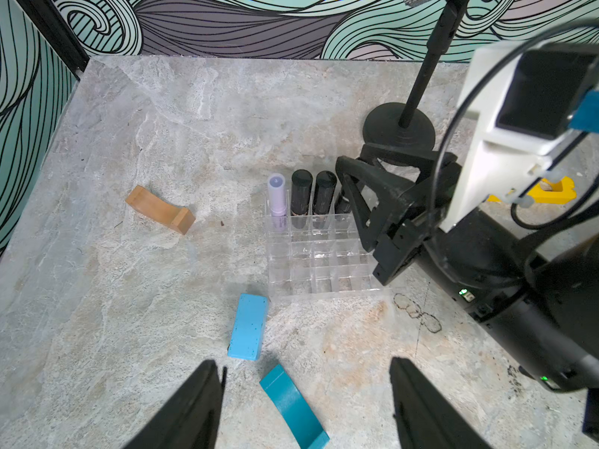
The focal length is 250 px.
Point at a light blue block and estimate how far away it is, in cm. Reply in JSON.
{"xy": [247, 337], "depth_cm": 24.6}
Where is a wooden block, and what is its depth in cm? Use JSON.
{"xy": [174, 217], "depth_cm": 31.2}
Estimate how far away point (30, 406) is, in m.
0.24
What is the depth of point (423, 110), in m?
0.43
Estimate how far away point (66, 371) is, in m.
0.25
